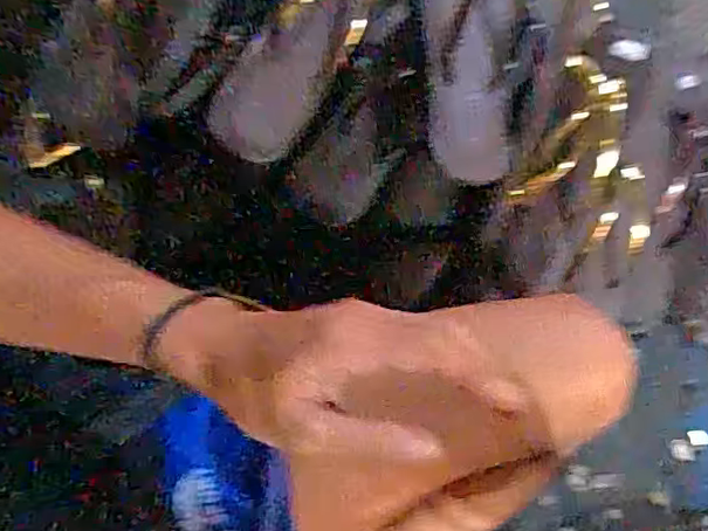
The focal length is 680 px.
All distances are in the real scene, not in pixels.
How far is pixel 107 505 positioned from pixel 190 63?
1.169 ft

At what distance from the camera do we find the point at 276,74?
1.955ft

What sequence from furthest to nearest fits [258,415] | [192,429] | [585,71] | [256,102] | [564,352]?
[256,102], [585,71], [192,429], [564,352], [258,415]

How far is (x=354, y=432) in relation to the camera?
31.0 cm

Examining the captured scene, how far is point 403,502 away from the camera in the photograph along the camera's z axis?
1.517 feet

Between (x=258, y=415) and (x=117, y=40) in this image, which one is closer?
(x=258, y=415)

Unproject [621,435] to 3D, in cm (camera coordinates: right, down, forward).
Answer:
(24.9, 15.8, 58.7)

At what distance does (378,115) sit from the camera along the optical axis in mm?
583

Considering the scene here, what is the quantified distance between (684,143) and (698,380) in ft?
0.753

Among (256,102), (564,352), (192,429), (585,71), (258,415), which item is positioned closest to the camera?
(258,415)

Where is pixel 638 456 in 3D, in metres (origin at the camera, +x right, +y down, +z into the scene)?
(0.262, 0.177, 0.579)

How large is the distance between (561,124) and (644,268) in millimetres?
168

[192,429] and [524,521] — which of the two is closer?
[192,429]

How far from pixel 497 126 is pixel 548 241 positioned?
111 mm

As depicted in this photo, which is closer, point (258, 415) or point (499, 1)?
point (258, 415)

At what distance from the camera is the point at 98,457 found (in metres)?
0.459

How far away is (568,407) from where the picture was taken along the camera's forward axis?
43.1 cm

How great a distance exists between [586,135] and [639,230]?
0.112 metres

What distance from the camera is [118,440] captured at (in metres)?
0.459

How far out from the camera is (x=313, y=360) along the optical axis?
0.311 meters

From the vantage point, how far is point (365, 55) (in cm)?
57.9

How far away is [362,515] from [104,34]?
1.476 ft

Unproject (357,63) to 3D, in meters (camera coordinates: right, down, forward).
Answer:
(0.007, -0.164, 0.580)
